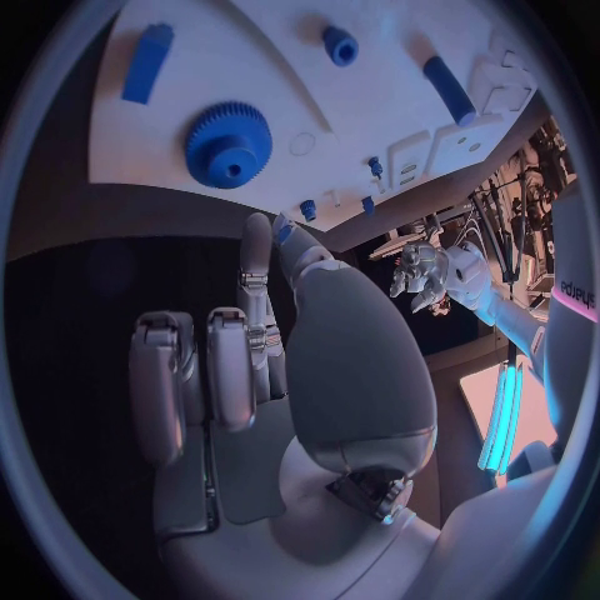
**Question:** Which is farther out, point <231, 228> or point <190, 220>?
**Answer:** point <231, 228>

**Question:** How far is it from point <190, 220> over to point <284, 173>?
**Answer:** 4.6 inches

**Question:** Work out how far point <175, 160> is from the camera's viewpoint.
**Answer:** 3.2 inches

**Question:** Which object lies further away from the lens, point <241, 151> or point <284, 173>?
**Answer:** point <284, 173>

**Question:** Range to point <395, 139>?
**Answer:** 5.1 inches

